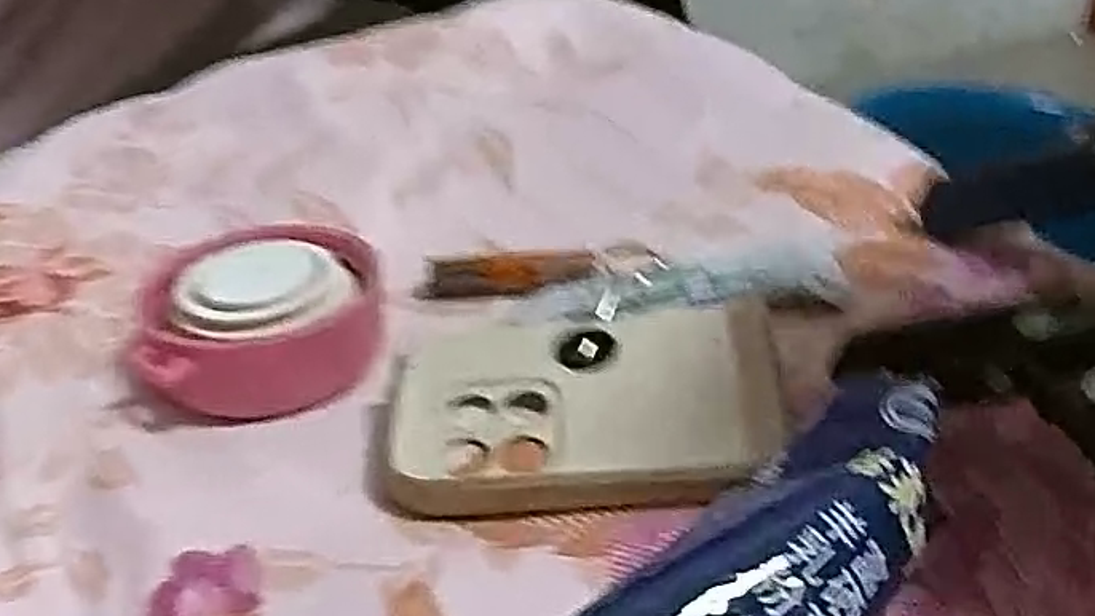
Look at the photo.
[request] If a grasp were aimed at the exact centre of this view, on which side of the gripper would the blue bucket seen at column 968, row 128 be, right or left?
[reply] right
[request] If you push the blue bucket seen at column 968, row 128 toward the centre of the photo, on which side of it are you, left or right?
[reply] right
